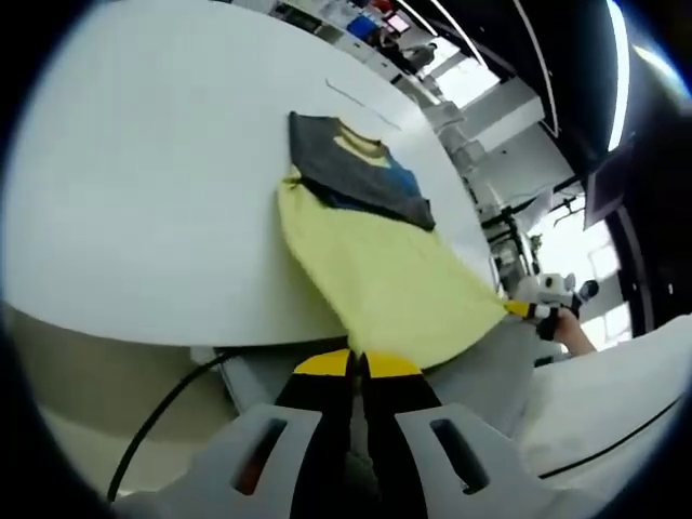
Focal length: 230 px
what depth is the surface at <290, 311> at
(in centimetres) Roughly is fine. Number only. 21
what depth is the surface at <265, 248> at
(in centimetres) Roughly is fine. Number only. 21
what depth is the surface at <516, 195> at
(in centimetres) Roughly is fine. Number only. 378
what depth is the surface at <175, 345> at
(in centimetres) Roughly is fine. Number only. 12
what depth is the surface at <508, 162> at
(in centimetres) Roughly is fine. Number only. 387
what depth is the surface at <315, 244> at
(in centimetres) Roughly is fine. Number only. 23
